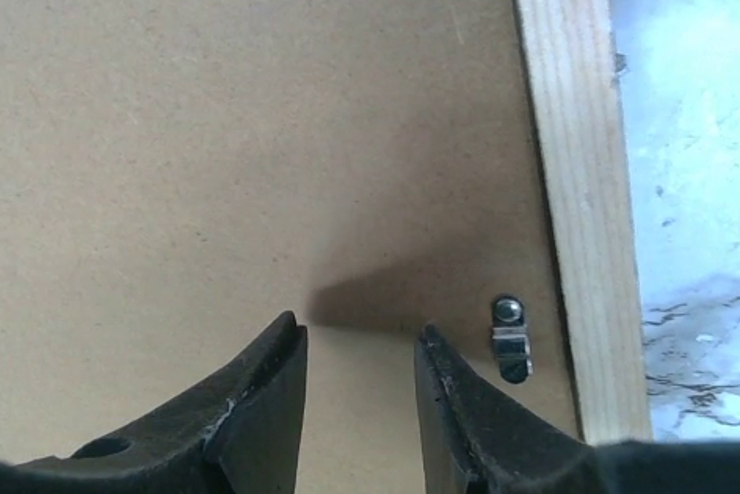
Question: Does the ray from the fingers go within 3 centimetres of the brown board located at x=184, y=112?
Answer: No

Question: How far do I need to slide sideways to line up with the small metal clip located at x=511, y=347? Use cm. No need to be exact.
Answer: 4 centimetres to the right

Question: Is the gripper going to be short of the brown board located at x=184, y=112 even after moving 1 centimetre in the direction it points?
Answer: Yes

